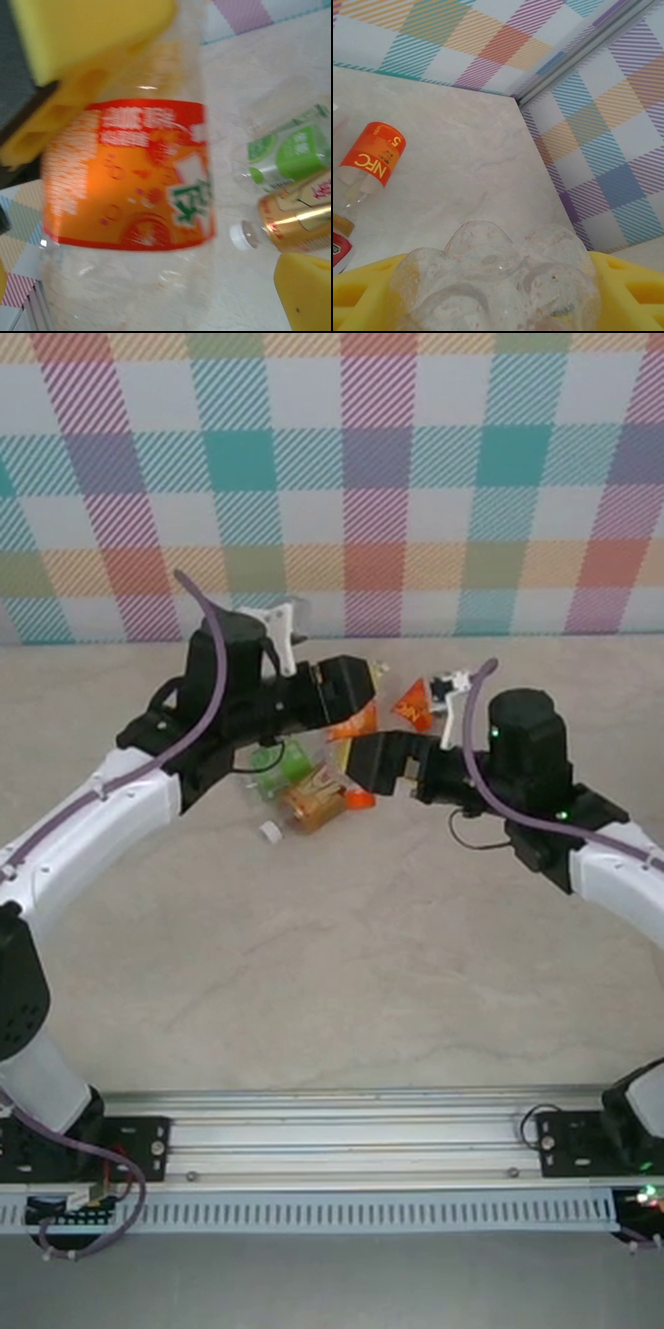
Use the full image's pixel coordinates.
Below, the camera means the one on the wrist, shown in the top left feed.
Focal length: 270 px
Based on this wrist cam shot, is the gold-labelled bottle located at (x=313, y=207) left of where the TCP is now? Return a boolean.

false

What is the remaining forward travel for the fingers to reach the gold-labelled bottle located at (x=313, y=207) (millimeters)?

131

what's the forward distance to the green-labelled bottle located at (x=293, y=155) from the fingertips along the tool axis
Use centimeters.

19.4

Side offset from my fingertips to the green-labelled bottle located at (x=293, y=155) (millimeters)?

166 to the right

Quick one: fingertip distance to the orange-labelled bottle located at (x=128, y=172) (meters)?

0.040

